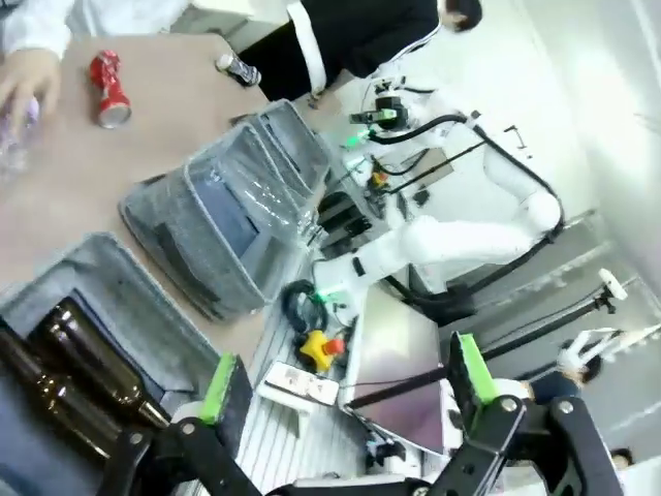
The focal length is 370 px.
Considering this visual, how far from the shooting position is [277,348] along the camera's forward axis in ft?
2.759

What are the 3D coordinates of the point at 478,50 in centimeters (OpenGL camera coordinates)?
(123.0, 169.0, -263.4)

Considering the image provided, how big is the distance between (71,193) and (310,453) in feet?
2.275

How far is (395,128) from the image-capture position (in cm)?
94.8

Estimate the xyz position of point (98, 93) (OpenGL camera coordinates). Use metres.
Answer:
(-0.363, 0.250, -0.471)

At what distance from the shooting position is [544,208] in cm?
84.2

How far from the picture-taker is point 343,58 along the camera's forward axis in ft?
3.590

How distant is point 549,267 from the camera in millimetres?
3343

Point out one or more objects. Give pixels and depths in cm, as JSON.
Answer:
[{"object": "red can", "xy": [106, 87], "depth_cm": 44.1}]

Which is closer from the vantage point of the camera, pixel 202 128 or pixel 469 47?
pixel 202 128

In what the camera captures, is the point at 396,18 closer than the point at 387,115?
No

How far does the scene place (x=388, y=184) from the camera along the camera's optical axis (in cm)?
247.7

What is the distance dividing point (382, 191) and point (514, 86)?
5.507ft

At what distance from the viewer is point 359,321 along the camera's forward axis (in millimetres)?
1160

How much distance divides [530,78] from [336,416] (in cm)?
312.7

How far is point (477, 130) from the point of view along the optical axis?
940mm

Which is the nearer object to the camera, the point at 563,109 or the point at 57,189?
the point at 57,189

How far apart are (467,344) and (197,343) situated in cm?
33.1
